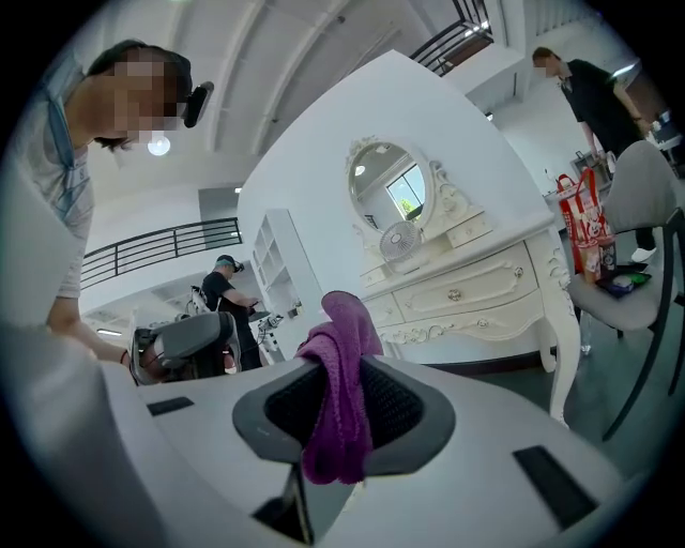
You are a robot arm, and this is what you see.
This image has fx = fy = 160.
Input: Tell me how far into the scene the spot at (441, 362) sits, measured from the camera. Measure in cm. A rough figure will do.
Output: 89
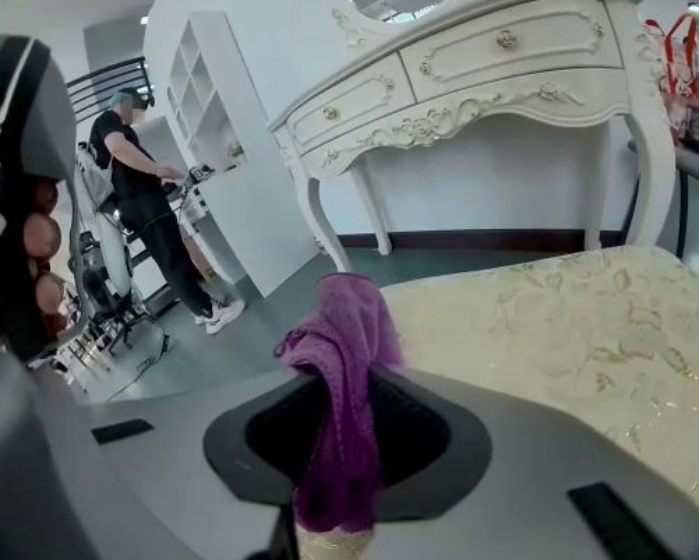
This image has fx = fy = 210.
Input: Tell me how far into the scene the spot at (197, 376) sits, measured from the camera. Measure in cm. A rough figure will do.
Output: 92
